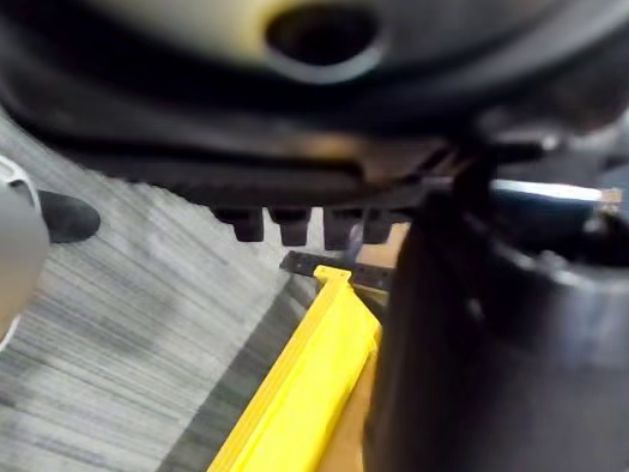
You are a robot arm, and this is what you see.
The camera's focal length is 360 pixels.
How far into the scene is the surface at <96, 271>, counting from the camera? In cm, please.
61.2 centimetres
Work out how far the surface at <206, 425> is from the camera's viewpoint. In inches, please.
29.9 inches
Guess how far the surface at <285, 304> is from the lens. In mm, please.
868 millimetres
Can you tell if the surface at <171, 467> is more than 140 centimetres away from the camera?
no
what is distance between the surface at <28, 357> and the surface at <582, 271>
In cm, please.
73.2 centimetres
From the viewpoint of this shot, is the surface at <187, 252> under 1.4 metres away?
yes
